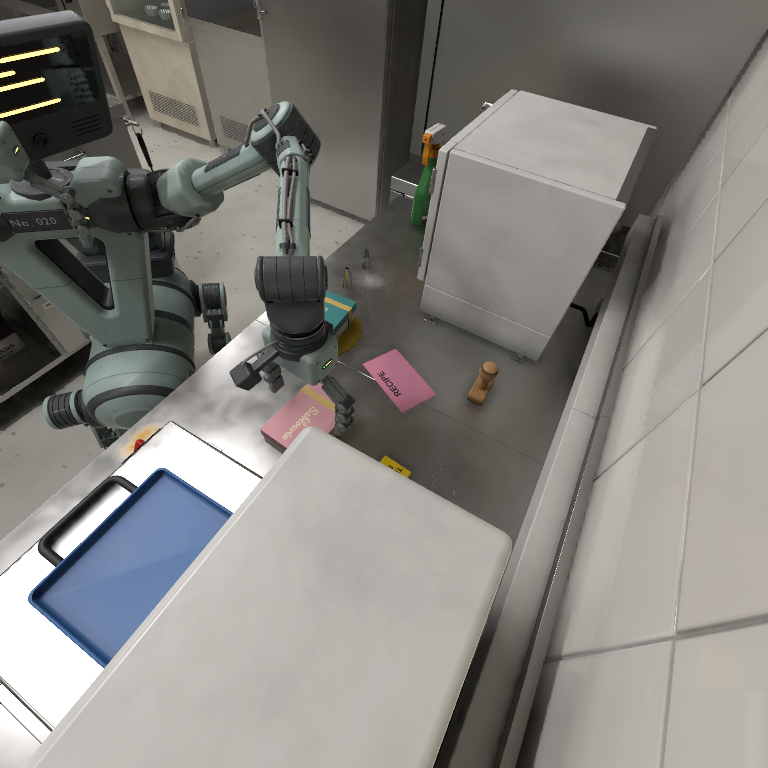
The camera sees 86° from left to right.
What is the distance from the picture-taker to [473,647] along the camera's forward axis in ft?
0.856

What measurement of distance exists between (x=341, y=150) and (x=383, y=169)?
256 mm

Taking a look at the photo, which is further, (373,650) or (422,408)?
(422,408)

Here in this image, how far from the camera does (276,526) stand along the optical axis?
0.964 feet

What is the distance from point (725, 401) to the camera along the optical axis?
291mm

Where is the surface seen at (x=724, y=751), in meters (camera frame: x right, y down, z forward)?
(0.137, 0.147, 0.166)

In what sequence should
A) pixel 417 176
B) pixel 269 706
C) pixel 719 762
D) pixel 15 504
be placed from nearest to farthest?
pixel 719 762 < pixel 269 706 < pixel 417 176 < pixel 15 504

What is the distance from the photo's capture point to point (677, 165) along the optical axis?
37.08 inches

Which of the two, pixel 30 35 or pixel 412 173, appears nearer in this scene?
pixel 30 35

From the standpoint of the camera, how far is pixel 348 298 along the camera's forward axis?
0.877m

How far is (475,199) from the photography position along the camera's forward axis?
647 millimetres

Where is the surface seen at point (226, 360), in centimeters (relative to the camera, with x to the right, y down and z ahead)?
(-28.6, -4.3, 75.1)

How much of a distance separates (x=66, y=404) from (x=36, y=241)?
41.5 cm

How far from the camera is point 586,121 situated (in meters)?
0.730

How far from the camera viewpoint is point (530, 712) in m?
0.350

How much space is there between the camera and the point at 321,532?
294mm

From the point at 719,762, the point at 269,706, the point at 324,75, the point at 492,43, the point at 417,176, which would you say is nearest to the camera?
the point at 719,762

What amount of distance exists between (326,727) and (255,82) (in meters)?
3.144

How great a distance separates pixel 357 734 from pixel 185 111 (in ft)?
12.250

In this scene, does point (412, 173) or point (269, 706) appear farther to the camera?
point (412, 173)

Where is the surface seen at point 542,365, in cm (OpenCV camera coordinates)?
(30.8, -3.6, 80.2)

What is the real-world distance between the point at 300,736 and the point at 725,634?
22.2 centimetres

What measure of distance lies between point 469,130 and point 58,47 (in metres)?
0.624
